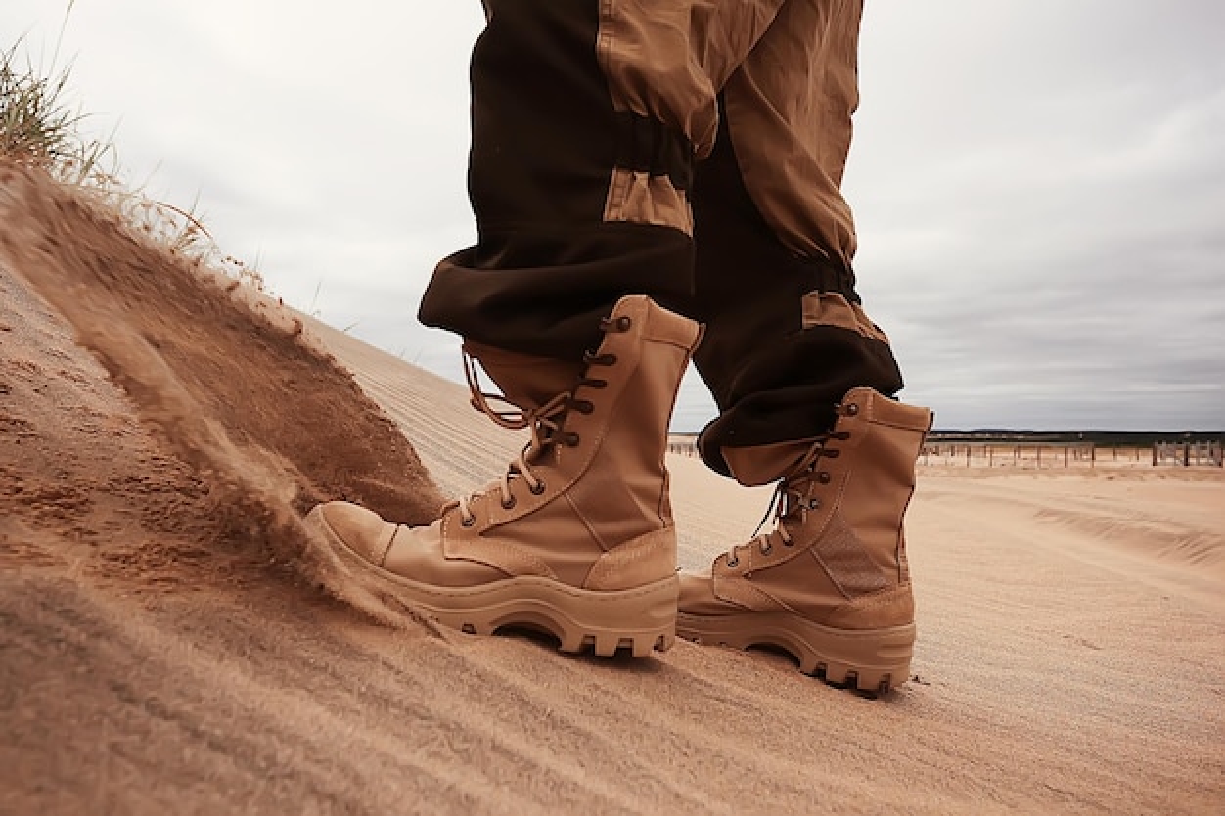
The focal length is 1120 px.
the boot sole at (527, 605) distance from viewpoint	869 mm
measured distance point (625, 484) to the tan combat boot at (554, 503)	59 mm
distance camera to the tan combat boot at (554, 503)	892 mm
